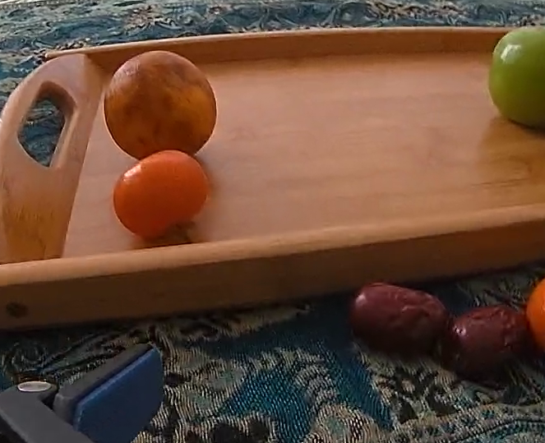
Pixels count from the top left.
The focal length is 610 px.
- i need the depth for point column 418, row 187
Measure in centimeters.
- About 26.4 centimeters from the camera.
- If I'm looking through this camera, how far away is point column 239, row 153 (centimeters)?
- Point column 239, row 153 sits about 29.6 centimeters away.
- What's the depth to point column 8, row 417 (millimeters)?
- 86 millimeters from the camera.
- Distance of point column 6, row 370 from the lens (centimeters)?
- I'd estimate 18.6 centimeters.
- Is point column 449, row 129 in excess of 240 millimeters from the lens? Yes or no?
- yes
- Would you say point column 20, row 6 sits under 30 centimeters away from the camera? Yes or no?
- no
